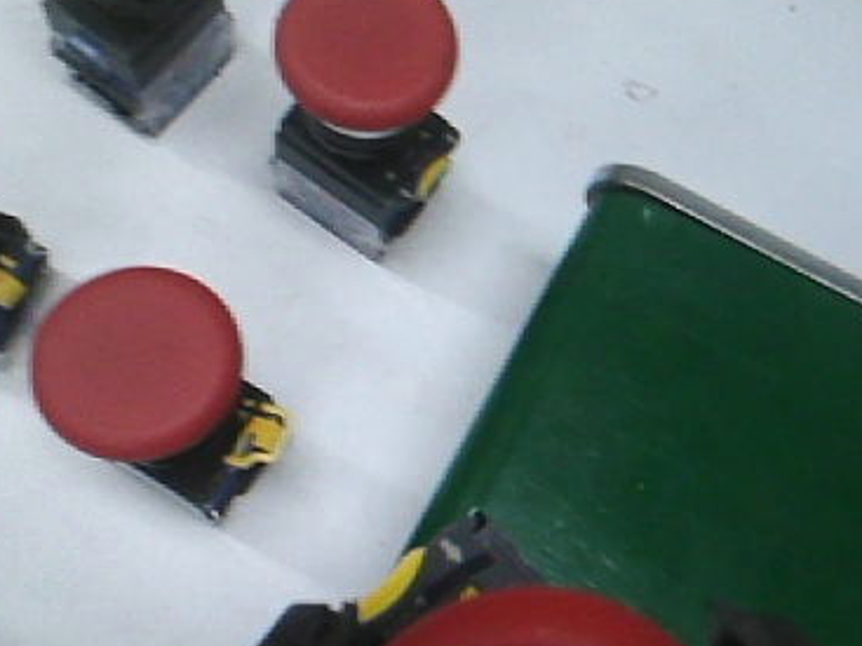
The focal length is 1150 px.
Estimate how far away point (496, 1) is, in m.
0.327
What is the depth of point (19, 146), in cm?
29.6
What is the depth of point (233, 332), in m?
0.217
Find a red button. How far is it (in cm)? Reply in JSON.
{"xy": [137, 362], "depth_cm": 21.2}
